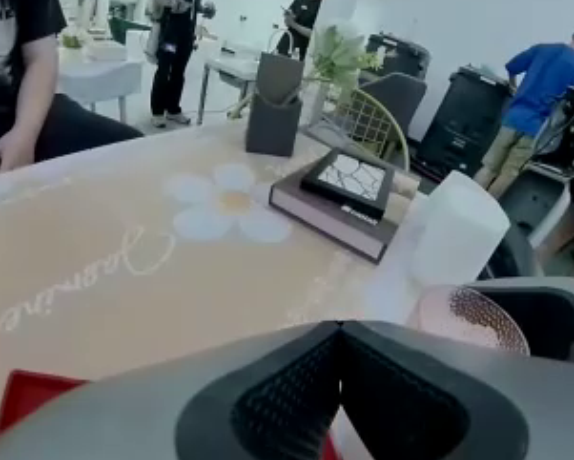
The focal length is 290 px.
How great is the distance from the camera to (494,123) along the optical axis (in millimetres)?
1813

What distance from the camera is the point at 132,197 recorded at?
32.0cm

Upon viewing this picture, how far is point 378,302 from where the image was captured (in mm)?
275

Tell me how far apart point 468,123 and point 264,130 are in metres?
2.23

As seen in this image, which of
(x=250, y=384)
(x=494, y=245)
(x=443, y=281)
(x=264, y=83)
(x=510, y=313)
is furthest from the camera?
(x=264, y=83)

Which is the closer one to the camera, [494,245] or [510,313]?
[510,313]

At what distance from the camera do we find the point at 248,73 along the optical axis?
1.72m

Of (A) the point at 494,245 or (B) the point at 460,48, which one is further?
(B) the point at 460,48

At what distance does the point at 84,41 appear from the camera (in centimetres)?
128.7

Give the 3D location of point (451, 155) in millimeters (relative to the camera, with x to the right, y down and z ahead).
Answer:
(1388, -611, 2128)

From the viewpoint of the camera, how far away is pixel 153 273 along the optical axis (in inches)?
9.91

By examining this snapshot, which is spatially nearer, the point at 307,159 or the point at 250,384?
the point at 250,384

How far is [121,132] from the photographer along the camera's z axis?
627mm

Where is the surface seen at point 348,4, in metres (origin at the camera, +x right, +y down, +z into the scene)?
(0.458, -1.880, 1.920)

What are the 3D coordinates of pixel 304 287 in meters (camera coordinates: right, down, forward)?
(0.016, 0.055, 0.277)

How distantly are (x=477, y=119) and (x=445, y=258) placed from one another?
2.29 metres

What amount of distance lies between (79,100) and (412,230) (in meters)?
1.80

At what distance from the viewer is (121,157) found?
1.216ft

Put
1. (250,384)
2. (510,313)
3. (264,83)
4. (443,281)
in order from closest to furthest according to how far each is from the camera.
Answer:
(250,384) < (510,313) < (443,281) < (264,83)

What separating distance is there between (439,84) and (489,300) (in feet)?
9.38

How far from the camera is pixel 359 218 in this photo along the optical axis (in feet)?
1.08

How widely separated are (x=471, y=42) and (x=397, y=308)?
115.81 inches

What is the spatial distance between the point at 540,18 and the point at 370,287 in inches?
126.80
